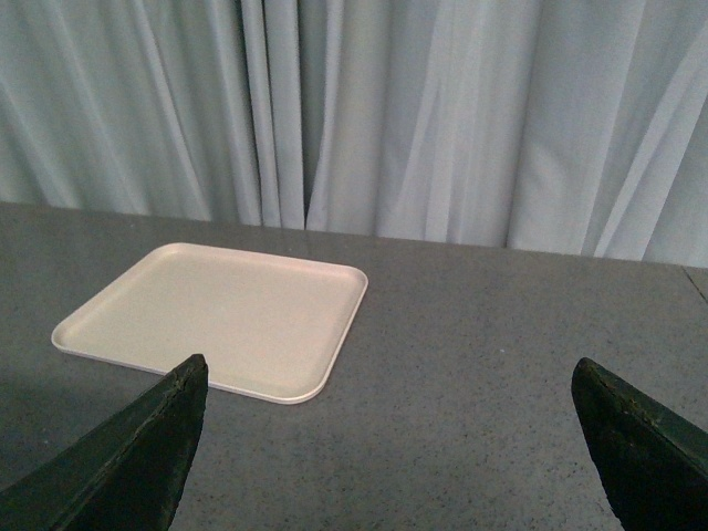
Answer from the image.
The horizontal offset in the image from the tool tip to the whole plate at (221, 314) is 6 inches to the left.
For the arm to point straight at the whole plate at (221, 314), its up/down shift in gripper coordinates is 9 inches down.
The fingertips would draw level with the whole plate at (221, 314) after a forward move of 13 inches.
